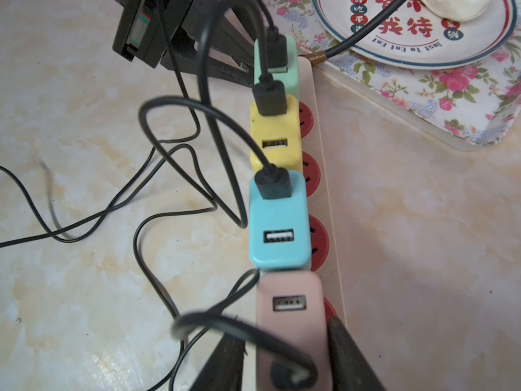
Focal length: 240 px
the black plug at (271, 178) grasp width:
14 millimeters.
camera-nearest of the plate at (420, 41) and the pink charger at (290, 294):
The pink charger.
